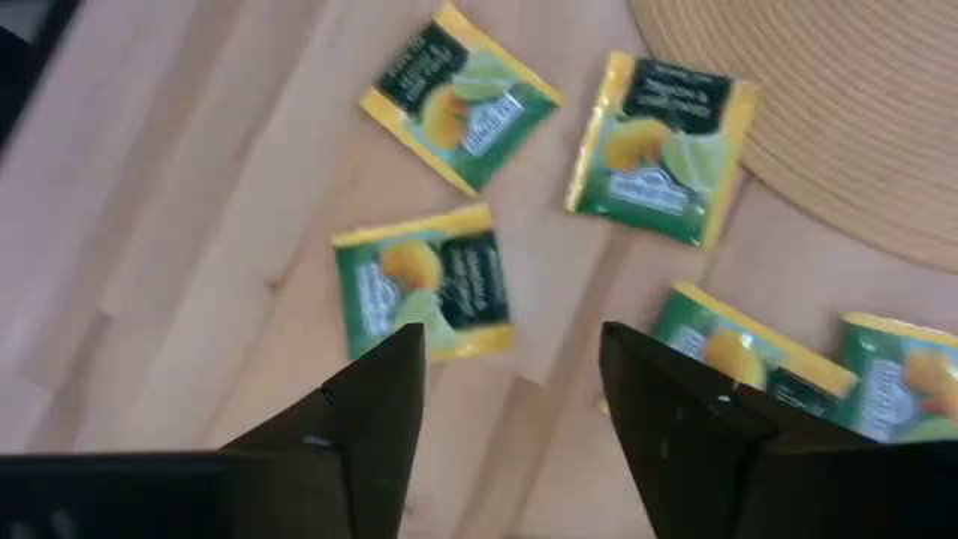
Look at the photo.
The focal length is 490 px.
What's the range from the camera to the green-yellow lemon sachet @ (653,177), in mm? 214 mm
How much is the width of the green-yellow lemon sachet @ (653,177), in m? 0.066 m
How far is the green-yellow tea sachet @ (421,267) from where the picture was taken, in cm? 22.5 cm
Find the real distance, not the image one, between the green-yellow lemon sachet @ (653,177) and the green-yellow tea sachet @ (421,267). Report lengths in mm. 111 mm
